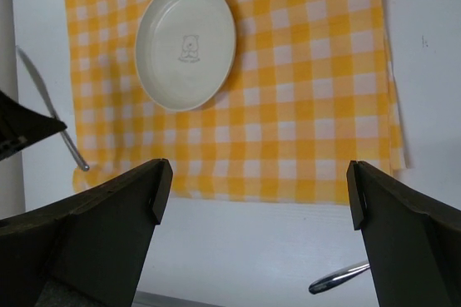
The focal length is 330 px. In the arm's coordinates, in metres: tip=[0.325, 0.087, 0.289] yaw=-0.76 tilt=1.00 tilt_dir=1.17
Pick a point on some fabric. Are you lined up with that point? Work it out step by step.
Fabric: pixel (304, 106)
Spot straight below the gripper: (375, 149)
Gap right in the image ≈ -0.087 m
Gap up in the image ≈ 0.054 m
Image right, in the arm's axes = (cos(yaw), sin(yaw)) = (cos(-0.76), sin(-0.76)) = (0.725, -0.689)
Image up, in the arm's axes = (-sin(yaw), cos(yaw)) = (0.689, 0.725)
Move = gap right × image right + gap up × image up = -0.087 × (0.725, -0.689) + 0.054 × (0.689, 0.725) = (-0.026, 0.099) m
Goal = tip + move = (0.325, 0.087) + (-0.026, 0.099) = (0.299, 0.186) m
Length of the move = √((-0.026)² + 0.099²) = 0.102 m
Lined up (within 0.02 m)? 0.102 ≥ 0.02, so no
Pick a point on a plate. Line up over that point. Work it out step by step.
Plate: pixel (185, 32)
Spot straight below the gripper: (375, 149)
Gap right in the image ≈ -0.283 m
Gap up in the image ≈ 0.179 m
Image right, in the arm's axes = (cos(yaw), sin(yaw)) = (cos(-0.76), sin(-0.76)) = (0.725, -0.689)
Image up, in the arm's axes = (-sin(yaw), cos(yaw)) = (0.689, 0.725)
Move = gap right × image right + gap up × image up = -0.283 × (0.725, -0.689) + 0.179 × (0.689, 0.725) = (-0.082, 0.325) m
Goal = tip + move = (0.325, 0.087) + (-0.082, 0.325) = (0.243, 0.412) m
Length of the move = √((-0.082)² + 0.325²) = 0.335 m
Lined up already (within 0.02 m)? 0.335 ≥ 0.02, so no
